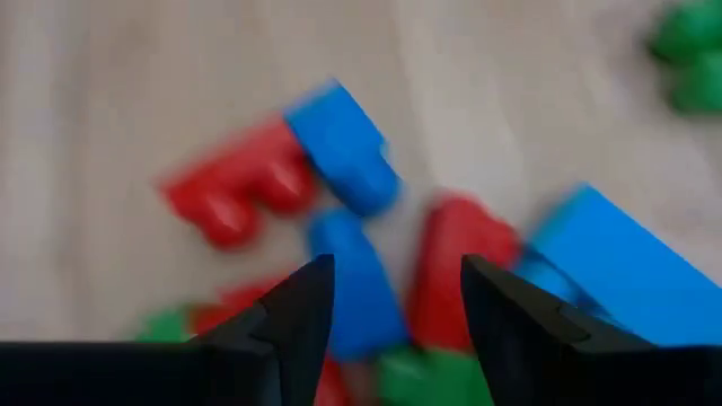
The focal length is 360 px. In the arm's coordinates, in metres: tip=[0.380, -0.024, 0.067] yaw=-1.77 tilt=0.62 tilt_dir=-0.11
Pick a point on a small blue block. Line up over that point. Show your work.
Small blue block: at (369, 331)
Where the gripper would land: (394, 280)
Error right in the image ≈ -0.011 m
Error up in the image ≈ -0.022 m
Image right, in the arm's axes = (cos(yaw), sin(yaw)) = (cos(-1.77), sin(-1.77)) = (-0.198, -0.980)
Image up, in the arm's axes = (-sin(yaw), cos(yaw)) = (0.980, -0.198)
Move = error right · image right + error up · image up = -0.011 · (-0.198, -0.980) + (-0.022) · (0.980, -0.198) = (-0.019, 0.015) m
Goal = tip + move = (0.380, -0.024) + (-0.019, 0.015) = (0.361, -0.009) m
Distance to move = √((-0.019)² + 0.015²) = 0.024 m
Lined up before moving (within 0.02 m)? 0.024 ≥ 0.02, so no
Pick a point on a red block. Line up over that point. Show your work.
Red block: at (463, 231)
Where the gripper would land: (394, 280)
Error right in the image ≈ 0.029 m
Error up in the image ≈ 0.018 m
Image right, in the arm's axes = (cos(yaw), sin(yaw)) = (cos(-1.77), sin(-1.77)) = (-0.198, -0.980)
Image up, in the arm's axes = (-sin(yaw), cos(yaw)) = (0.980, -0.198)
Move = error right · image right + error up · image up = 0.029 · (-0.198, -0.980) + 0.018 · (0.980, -0.198) = (0.012, -0.032) m
Goal = tip + move = (0.380, -0.024) + (0.012, -0.032) = (0.392, -0.056) m
Distance to move = √(0.012² + (-0.032)²) = 0.034 m
Lined up before moving (within 0.02 m)? 0.034 ≥ 0.02, so no
